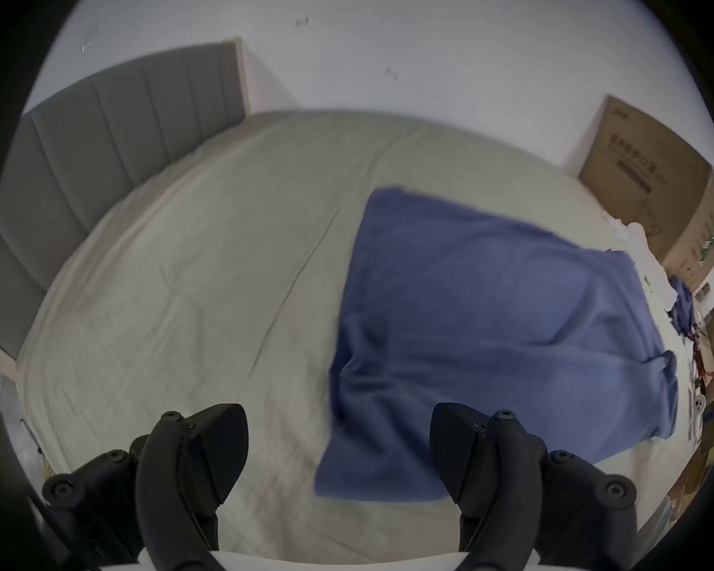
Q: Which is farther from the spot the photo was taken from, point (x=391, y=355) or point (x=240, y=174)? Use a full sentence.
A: Looking at point (x=391, y=355) and point (x=240, y=174), the one further back is point (x=240, y=174).
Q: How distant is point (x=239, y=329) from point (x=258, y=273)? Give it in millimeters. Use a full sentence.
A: The straight-line distance between point (x=258, y=273) and point (x=239, y=329) is 64 mm.
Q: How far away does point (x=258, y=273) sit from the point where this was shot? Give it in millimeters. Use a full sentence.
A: Relative to the camera, point (x=258, y=273) sits at a depth of 223 mm.
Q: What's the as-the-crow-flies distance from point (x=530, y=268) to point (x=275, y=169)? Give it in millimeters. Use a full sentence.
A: The distance from point (x=530, y=268) to point (x=275, y=169) is 425 mm.
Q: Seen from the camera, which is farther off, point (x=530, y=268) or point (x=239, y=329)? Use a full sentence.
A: Of point (x=530, y=268) and point (x=239, y=329), the more remote from the camera is point (x=530, y=268).
